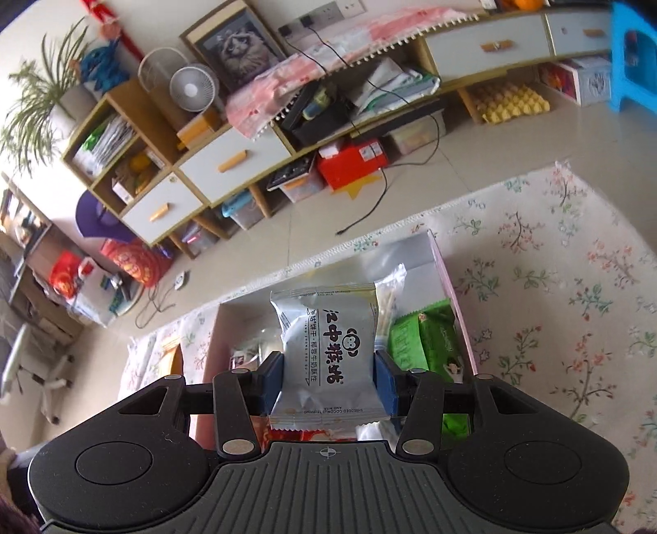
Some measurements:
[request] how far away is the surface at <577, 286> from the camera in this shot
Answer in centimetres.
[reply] 20.6
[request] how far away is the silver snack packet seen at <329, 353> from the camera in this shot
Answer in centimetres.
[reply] 13.1
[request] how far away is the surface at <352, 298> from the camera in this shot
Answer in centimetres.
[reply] 14.6
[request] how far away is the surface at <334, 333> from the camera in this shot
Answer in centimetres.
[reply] 13.6
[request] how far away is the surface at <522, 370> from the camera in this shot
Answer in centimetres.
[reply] 19.9
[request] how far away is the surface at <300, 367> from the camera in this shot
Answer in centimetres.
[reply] 12.9
